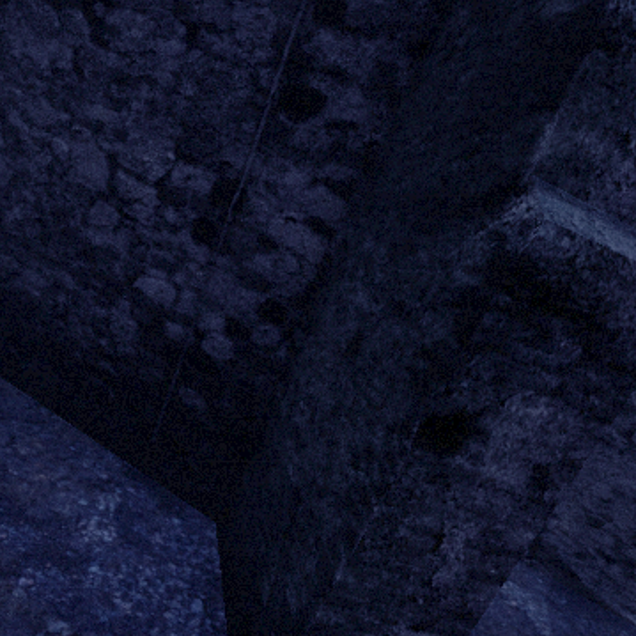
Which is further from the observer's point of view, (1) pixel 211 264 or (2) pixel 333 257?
(1) pixel 211 264

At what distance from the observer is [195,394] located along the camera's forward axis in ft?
12.2

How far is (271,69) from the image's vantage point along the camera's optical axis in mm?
3560

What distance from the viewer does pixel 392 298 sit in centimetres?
250

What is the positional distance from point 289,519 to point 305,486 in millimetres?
186

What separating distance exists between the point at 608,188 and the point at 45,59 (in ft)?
12.7

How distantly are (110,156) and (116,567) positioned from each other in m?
2.73

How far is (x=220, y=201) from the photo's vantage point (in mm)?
3662

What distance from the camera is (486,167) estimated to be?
220 centimetres

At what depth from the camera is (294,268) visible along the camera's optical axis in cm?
352

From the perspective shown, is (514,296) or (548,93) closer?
(514,296)

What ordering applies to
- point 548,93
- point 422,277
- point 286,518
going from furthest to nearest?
point 286,518, point 422,277, point 548,93

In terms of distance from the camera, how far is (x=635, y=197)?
6.81 ft

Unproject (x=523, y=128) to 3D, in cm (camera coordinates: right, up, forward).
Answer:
(65, 61, 207)

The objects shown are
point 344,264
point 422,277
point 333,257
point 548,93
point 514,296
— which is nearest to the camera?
point 514,296

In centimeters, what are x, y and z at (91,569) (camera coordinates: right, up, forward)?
(-118, -131, 270)

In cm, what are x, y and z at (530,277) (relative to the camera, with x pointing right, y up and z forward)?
(62, 11, 185)

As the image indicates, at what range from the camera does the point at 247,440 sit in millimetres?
3610

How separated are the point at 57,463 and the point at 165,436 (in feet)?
2.44

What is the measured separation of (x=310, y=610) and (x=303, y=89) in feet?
9.27

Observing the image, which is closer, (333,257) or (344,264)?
(344,264)

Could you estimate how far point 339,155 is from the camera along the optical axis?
11.3ft

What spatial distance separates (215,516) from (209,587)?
0.69 m
